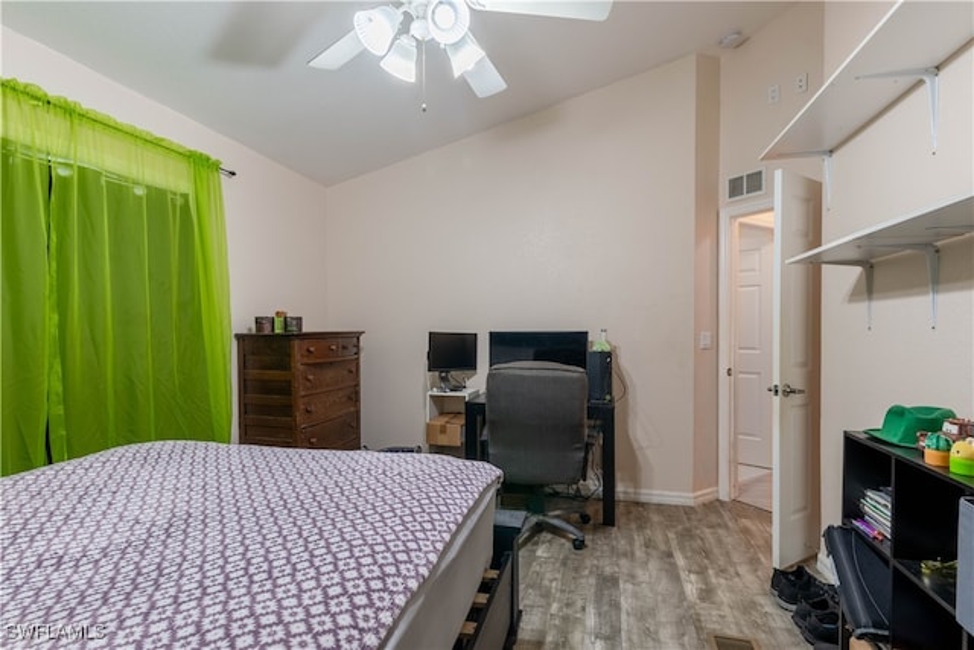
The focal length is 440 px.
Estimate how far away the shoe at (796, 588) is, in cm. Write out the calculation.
Edge pixels: (777, 602), (820, 580)
Actual size parallel to the image plane ≈ 21.6 cm
Size in the image = √((820 - 777)² + (602 - 580)²) = 48 px
Distance = focal length × actual size / size in the image = 440 × 21.6 / 48 = 198.0 cm
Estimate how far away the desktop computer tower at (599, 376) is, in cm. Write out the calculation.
Edge pixels: (599, 350), (599, 401)
Actual size parallel to the image plane ≈ 34.2 cm
Size in the image = 401 - 350 = 51 px
Distance = focal length × actual size / size in the image = 440 × 34.2 / 51 = 295.1 cm
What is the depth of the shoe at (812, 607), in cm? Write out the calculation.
Edge pixels: (792, 615), (837, 594)
Actual size parallel to the image plane ≈ 20.7 cm
Size in the image = √((837 - 792)² + (615 - 594)²) = 50 px
Distance = focal length × actual size / size in the image = 440 × 20.7 / 50 = 182.2 cm
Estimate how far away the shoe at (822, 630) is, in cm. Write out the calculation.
Edge pixels: (800, 630), (838, 630)
Actual size parallel to the image plane ≈ 14.6 cm
Size in the image = 838 - 800 = 38 px
Distance = focal length × actual size / size in the image = 440 × 14.6 / 38 = 169.1 cm
